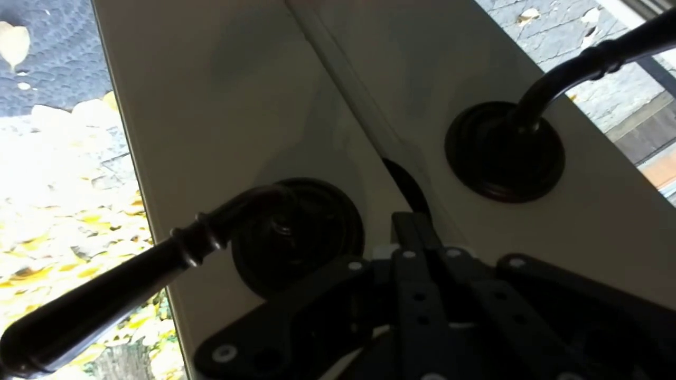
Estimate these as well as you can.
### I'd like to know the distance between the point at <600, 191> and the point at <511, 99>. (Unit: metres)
About 0.075 metres apart.

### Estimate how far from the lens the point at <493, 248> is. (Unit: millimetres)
Depth: 209 millimetres.

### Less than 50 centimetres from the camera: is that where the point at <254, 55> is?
yes

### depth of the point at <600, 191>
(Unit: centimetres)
21.8 centimetres from the camera.

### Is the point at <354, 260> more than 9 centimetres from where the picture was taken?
yes

